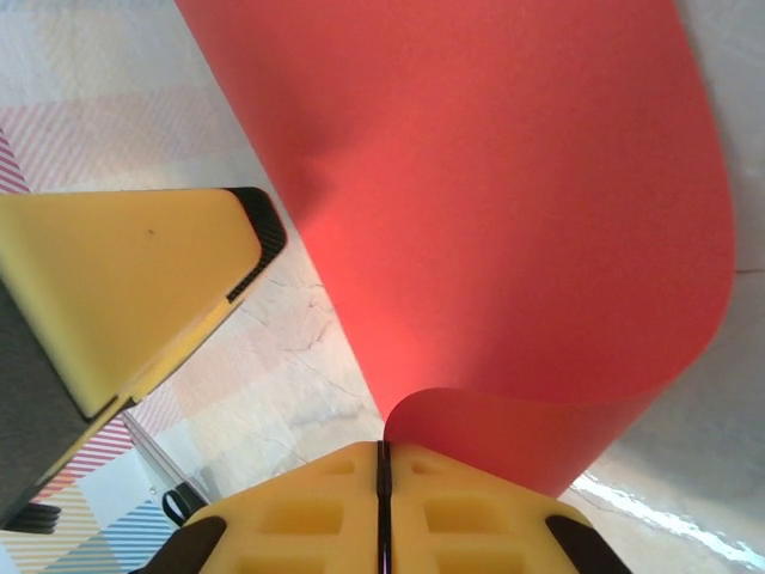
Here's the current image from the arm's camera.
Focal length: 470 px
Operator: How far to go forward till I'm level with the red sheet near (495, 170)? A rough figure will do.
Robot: 15mm
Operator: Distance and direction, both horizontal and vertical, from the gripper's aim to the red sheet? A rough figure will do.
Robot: Right: 19mm / up: 55mm
